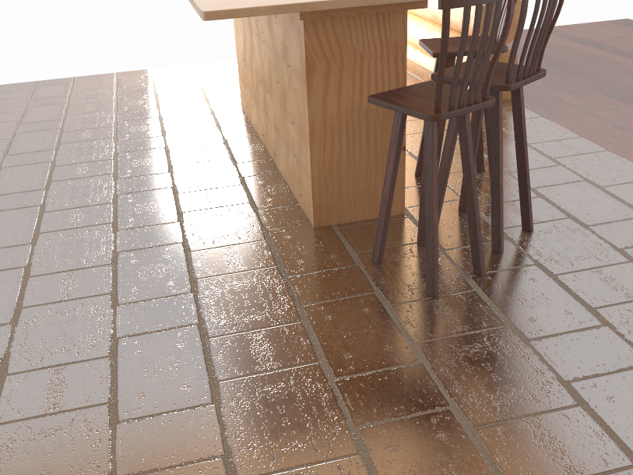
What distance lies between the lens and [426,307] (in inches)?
121

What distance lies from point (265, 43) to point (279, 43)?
1.46 ft

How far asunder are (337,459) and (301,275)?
122 centimetres

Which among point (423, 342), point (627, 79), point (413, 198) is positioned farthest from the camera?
point (627, 79)

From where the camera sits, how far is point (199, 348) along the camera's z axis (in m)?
2.88

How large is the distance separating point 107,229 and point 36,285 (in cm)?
63

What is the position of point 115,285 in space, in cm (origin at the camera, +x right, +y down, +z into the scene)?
(-98, 23, 337)

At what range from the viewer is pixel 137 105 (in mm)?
6219

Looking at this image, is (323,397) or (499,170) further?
(499,170)

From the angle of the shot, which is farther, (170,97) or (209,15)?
(170,97)

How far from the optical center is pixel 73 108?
623cm

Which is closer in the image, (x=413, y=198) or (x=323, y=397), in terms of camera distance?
(x=323, y=397)

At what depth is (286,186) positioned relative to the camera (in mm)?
4382

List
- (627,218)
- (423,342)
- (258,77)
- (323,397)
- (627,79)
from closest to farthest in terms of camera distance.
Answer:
1. (323,397)
2. (423,342)
3. (627,218)
4. (258,77)
5. (627,79)

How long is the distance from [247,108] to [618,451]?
13.4 feet

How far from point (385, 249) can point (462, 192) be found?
0.64 meters

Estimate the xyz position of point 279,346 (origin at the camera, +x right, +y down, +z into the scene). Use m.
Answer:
(-0.15, 0.45, 2.86)

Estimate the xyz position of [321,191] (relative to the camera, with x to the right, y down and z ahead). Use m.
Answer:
(0.03, -0.25, 3.75)

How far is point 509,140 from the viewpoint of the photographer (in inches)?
195

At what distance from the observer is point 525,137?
347 centimetres

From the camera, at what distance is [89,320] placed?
310cm

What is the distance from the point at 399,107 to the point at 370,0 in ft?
1.70

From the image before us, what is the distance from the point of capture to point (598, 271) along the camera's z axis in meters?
3.29
